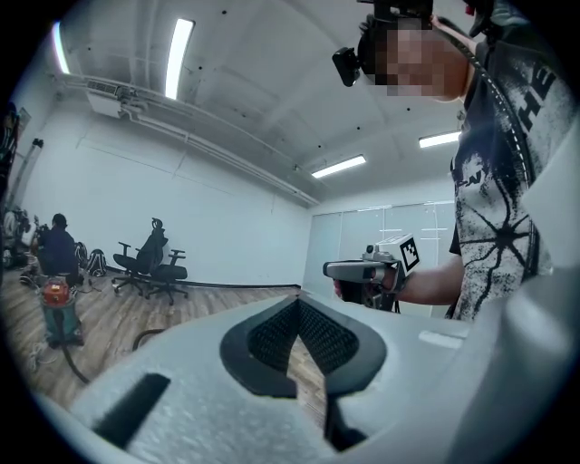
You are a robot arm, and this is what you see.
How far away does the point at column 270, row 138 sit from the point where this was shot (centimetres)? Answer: Approximately 302 cm.
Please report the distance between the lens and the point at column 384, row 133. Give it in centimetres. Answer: Approximately 217 cm.
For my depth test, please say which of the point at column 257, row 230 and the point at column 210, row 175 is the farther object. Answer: The point at column 257, row 230.
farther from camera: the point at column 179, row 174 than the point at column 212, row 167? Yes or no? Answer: No.
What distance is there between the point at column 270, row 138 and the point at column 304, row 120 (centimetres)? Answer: Approximately 100 cm.
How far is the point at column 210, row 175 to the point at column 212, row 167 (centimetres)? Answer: Approximately 20 cm.
